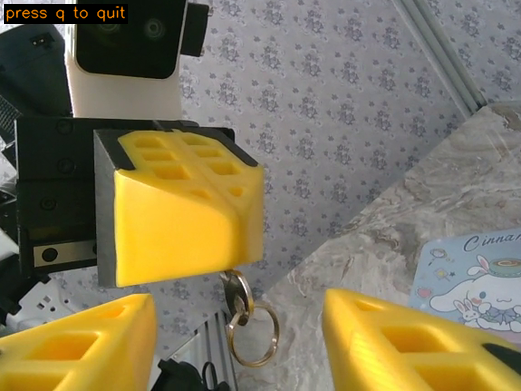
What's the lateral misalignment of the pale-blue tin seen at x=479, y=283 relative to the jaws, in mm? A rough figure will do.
Right by 238 millimeters.

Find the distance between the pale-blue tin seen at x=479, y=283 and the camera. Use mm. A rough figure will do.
341 millimeters.

